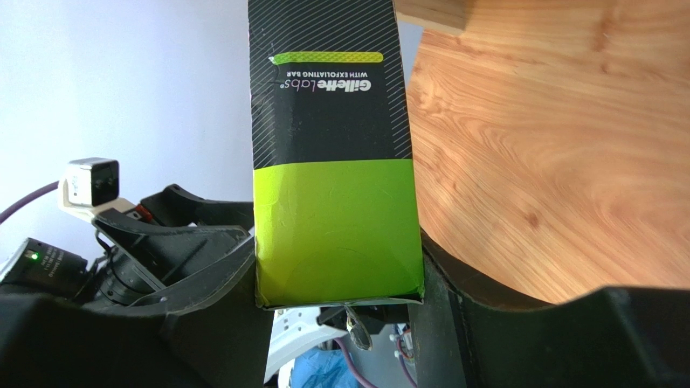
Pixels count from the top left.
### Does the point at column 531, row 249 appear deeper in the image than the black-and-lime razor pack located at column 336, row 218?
yep

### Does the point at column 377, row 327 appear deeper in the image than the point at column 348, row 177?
yep

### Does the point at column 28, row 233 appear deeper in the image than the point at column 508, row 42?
yep

